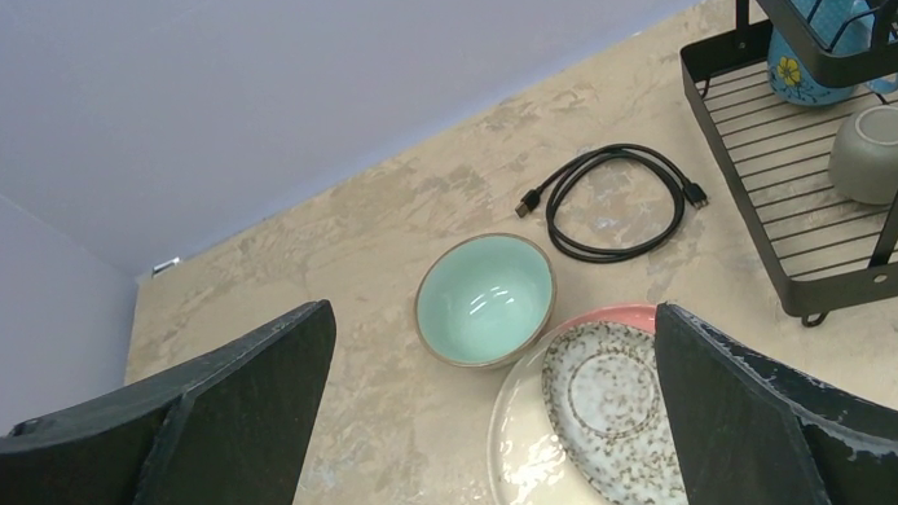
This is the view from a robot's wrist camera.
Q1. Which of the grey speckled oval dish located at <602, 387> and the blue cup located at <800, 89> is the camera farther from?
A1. The blue cup is the more distant one.

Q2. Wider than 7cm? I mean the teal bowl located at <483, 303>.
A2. yep

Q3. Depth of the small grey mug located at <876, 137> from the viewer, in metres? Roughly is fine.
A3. 0.41m.

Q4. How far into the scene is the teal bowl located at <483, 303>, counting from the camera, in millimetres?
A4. I'd estimate 483mm.

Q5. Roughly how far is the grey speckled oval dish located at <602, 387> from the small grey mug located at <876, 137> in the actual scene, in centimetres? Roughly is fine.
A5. Estimated: 27cm.

